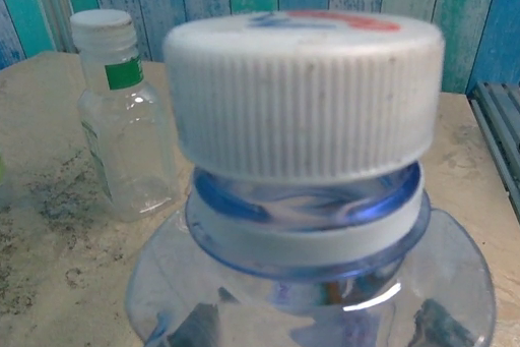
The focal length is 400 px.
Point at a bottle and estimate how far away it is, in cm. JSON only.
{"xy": [125, 123], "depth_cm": 29.8}
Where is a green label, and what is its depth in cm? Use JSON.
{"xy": [123, 75], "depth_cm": 28.4}
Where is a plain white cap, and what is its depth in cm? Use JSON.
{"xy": [101, 30], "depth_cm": 26.2}
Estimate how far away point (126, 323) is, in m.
0.26
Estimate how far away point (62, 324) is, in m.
0.26
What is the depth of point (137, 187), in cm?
33.1
